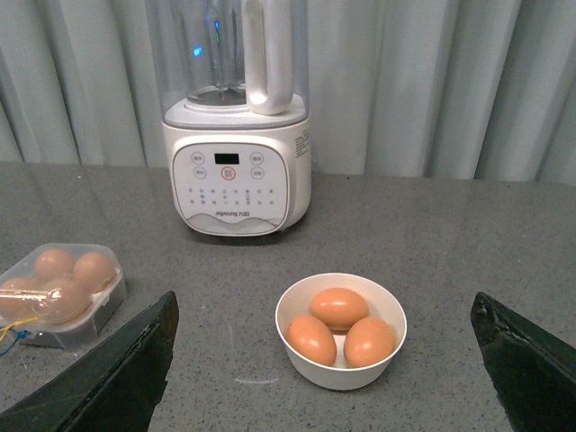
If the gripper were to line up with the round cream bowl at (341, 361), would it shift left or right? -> right
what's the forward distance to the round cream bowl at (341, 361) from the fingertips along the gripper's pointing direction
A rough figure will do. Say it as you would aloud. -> fourteen centimetres
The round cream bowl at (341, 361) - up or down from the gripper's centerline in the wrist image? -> down
